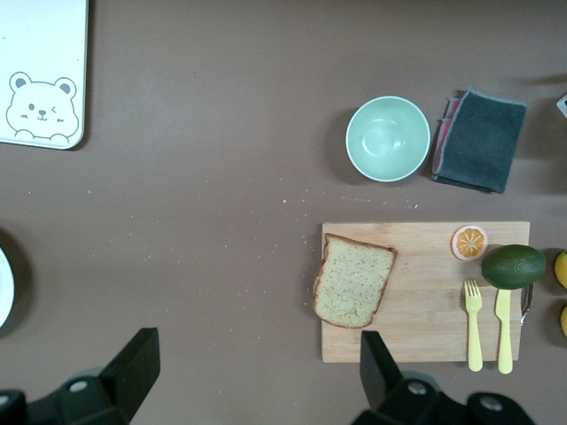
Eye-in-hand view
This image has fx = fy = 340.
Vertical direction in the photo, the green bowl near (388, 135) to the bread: down.
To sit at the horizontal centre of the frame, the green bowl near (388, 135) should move left.
